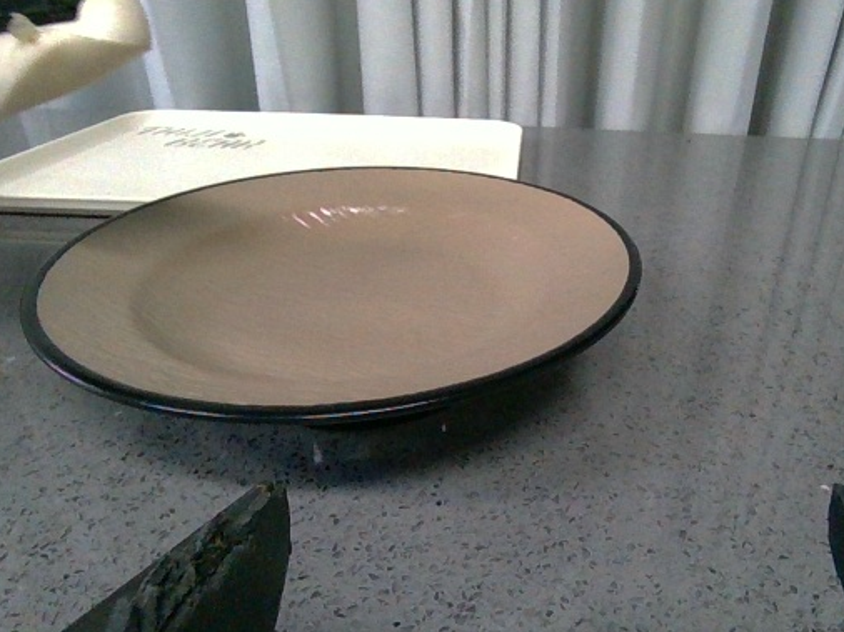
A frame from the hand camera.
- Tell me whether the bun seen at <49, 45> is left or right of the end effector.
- left
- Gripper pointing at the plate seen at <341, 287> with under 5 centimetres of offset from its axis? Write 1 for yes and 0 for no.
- 0
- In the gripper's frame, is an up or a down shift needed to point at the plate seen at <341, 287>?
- down
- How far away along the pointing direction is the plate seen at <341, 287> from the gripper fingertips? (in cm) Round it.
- 19 centimetres
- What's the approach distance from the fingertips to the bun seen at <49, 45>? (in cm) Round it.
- 18 centimetres
